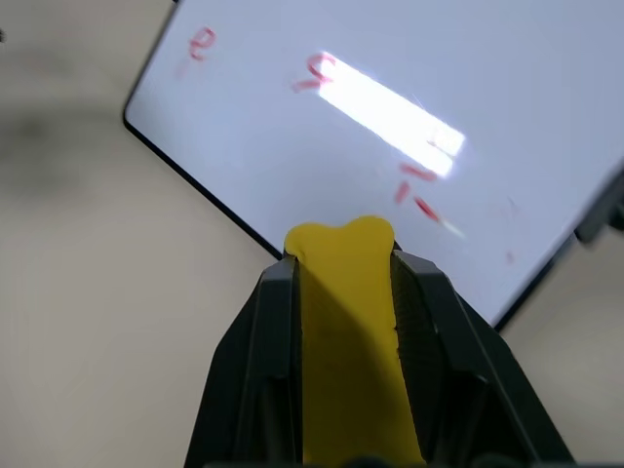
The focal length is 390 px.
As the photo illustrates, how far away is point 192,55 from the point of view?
0.238m

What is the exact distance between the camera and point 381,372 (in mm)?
88

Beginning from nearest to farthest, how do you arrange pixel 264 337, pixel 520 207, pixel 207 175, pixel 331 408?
pixel 264 337, pixel 331 408, pixel 520 207, pixel 207 175

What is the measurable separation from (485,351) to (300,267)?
0.048 m

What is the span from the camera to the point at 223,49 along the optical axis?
0.229m

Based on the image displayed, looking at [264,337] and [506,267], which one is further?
[506,267]

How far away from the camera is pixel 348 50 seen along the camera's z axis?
7.75 inches

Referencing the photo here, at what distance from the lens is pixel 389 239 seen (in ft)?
0.329

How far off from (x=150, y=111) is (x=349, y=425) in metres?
0.234

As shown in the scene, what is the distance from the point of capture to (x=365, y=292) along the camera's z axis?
0.095 metres

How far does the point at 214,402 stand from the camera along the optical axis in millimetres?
59

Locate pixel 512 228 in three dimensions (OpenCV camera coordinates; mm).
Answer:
(88, -2, 164)

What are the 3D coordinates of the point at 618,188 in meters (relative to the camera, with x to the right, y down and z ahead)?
(0.123, -0.018, 0.150)

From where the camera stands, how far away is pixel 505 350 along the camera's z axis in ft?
0.213

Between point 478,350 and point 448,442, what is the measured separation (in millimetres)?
17

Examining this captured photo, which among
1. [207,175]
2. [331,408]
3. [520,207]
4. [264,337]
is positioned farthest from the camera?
[207,175]

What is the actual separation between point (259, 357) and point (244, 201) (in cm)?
16.4

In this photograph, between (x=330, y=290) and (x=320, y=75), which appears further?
(x=320, y=75)

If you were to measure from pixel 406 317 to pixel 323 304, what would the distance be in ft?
0.068

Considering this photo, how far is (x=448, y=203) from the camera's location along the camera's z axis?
17.6cm

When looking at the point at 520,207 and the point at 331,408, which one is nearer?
the point at 331,408

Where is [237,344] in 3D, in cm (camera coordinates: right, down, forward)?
(-1.2, 1.9, 6.7)

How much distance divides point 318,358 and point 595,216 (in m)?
0.134
